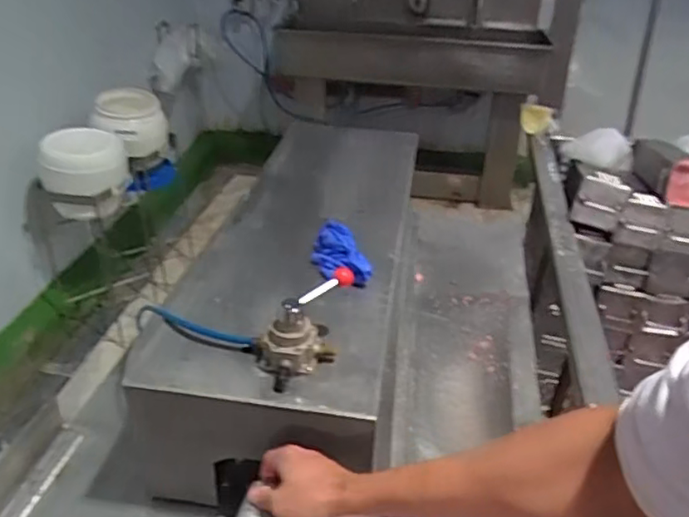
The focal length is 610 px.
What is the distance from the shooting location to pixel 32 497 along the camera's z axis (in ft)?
2.707

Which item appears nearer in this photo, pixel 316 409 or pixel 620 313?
pixel 316 409

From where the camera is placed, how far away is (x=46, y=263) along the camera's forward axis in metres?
2.330

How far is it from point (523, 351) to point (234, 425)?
616 mm

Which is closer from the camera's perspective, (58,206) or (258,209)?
(258,209)

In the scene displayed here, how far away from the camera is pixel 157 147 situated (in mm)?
2593

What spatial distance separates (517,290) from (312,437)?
0.733 m

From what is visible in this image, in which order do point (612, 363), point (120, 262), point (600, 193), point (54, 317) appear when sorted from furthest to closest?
point (120, 262)
point (54, 317)
point (612, 363)
point (600, 193)

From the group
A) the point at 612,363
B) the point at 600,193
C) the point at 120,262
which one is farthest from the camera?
the point at 120,262

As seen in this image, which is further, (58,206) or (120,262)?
(120,262)

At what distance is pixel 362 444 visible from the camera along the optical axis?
2.264 feet

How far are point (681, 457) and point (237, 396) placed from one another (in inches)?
18.66

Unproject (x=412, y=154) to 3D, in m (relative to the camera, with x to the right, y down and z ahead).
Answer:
(0.155, -0.237, 1.396)

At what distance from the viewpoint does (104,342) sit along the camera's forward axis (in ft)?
7.490

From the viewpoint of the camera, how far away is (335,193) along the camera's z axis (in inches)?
47.85

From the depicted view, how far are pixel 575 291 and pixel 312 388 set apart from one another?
0.940 metres

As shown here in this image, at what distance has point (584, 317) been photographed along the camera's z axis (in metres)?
1.526

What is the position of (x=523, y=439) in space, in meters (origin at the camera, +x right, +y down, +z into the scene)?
(0.146, 0.148, 0.501)

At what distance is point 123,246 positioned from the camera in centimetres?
264.2

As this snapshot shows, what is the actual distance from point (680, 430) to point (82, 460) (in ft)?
2.641

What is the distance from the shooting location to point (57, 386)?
214.5 centimetres

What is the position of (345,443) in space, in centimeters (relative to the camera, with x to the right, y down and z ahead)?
(0.1, 21.0, 69.7)

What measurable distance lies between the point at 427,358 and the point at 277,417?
0.460 metres
